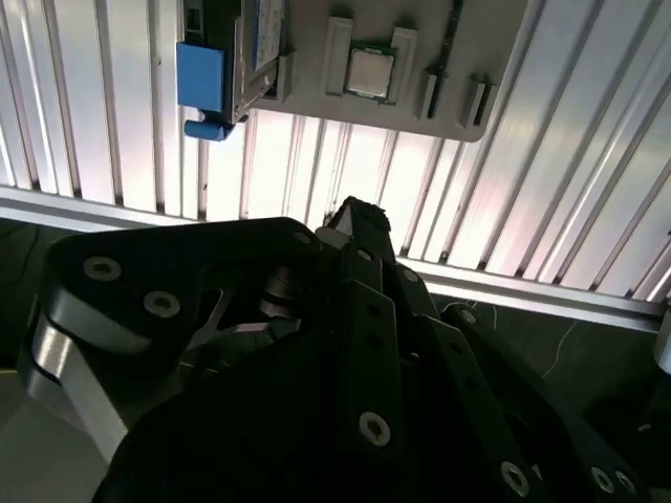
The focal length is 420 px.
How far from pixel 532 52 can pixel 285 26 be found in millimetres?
187

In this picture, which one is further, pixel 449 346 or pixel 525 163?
pixel 525 163

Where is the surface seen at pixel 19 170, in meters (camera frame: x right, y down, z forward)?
(-0.292, -0.073, 0.381)

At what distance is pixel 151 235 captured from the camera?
3.50 inches

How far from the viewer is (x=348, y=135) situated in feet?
1.156

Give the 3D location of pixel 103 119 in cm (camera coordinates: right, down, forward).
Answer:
(-19.8, -11.0, 35.3)

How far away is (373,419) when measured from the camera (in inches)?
2.71

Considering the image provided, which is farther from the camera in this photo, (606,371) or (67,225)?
(606,371)

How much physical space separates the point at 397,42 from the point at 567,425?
27.9cm

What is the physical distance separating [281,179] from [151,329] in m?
0.315

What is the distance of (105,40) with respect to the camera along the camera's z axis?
1.054 ft

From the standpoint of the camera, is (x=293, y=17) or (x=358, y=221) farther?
(x=293, y=17)

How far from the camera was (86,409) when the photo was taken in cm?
7.2

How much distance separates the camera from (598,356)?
5.055ft

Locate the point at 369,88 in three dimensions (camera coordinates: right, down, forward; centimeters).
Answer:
(2.7, -12.2, 31.5)

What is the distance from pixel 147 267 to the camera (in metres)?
0.081

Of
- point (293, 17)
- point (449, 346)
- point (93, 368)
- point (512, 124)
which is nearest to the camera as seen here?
point (93, 368)

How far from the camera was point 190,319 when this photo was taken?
75 millimetres

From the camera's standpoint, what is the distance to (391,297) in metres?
0.127

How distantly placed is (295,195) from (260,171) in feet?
0.124

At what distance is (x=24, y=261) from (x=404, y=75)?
164.3cm

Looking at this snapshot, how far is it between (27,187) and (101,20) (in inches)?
7.01

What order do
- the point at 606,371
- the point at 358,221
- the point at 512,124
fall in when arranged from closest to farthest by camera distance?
the point at 358,221 → the point at 512,124 → the point at 606,371
